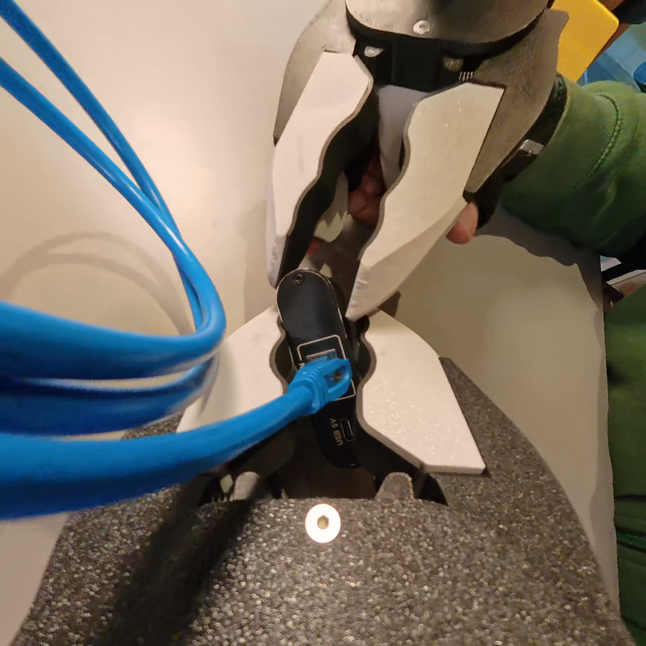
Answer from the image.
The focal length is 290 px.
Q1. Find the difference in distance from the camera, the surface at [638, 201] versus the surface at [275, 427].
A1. About 0.181m

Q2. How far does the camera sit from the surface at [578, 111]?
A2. About 0.203m

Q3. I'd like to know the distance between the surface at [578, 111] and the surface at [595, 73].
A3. About 5.114m

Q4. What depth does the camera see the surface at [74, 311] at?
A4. About 0.131m

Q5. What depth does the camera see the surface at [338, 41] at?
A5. About 0.114m

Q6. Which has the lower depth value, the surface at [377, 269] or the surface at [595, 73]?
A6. The surface at [377, 269]

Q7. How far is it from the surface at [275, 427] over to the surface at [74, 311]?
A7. About 0.125m

